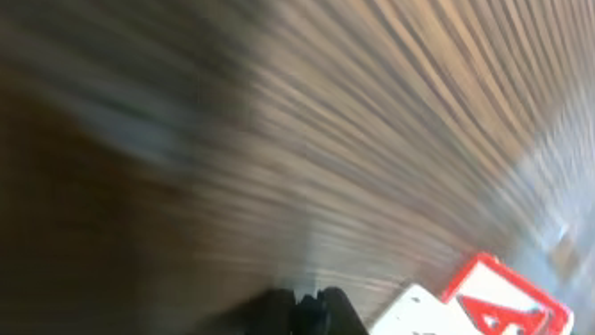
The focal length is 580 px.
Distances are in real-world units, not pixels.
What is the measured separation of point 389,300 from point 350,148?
5.6 cm

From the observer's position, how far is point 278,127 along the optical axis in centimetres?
7.6

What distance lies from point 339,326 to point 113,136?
0.040 meters

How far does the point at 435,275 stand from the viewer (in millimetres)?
149

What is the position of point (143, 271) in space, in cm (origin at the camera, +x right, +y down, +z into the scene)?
(-1.9, 1.2, 7.2)

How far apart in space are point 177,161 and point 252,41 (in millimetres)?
16

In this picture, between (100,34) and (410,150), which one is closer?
(100,34)

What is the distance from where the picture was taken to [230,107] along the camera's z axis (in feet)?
0.222

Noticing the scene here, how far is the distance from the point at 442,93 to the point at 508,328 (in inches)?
2.58

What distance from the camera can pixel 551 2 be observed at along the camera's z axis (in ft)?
0.382

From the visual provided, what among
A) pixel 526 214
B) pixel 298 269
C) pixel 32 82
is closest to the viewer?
pixel 32 82

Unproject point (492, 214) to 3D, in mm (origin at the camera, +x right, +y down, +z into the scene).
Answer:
(53, 13, 158)

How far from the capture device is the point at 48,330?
6.6cm

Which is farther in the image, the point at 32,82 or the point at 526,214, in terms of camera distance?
the point at 526,214

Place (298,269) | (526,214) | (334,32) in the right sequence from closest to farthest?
(334,32)
(298,269)
(526,214)

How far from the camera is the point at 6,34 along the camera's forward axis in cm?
4.6

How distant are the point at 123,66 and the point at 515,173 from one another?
0.416ft

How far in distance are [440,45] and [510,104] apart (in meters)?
0.043

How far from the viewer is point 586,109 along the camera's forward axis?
0.580 feet

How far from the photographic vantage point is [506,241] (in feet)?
0.592

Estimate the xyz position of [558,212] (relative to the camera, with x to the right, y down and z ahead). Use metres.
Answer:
(0.098, 0.017, 0.217)

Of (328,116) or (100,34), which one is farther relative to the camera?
(328,116)

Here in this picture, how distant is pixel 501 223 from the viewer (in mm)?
169
